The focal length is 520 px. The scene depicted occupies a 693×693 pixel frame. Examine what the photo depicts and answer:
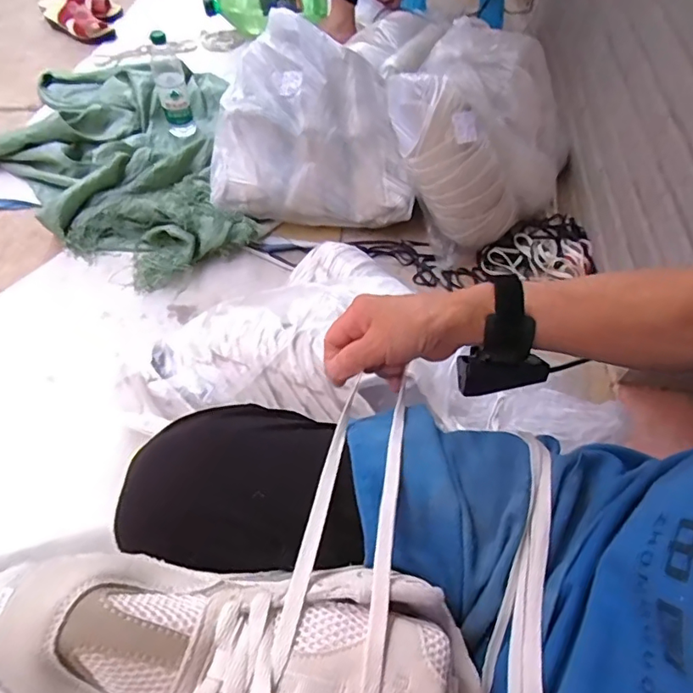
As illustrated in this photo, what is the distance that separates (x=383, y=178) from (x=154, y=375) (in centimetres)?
59.9

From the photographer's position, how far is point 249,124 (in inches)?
41.37

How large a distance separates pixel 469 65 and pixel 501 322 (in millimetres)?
860

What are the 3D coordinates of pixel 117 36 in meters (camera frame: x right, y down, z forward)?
(-0.693, -0.955, 1.666)

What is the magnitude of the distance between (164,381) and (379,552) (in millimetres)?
559

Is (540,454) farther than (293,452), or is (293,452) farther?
(540,454)

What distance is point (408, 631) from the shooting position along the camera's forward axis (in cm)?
24.7

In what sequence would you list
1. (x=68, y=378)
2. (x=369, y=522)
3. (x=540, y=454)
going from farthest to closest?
(x=68, y=378) > (x=540, y=454) > (x=369, y=522)

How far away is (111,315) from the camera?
989mm

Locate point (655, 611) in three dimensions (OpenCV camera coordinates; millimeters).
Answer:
(152, 130, 245)

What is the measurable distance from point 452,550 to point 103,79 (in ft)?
4.986

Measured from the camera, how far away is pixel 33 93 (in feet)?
4.821

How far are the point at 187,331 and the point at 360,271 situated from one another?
27.8cm

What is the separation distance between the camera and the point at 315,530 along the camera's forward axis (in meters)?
0.279

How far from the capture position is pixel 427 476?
12.99 inches

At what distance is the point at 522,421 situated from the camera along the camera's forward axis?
23.86 inches

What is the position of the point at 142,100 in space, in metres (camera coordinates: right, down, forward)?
(-0.492, -0.604, 1.325)

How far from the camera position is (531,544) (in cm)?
32.7

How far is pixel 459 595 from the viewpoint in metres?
0.314

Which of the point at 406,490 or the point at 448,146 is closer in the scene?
the point at 406,490

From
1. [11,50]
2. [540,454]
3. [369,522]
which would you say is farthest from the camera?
[11,50]

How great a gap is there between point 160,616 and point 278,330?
539mm
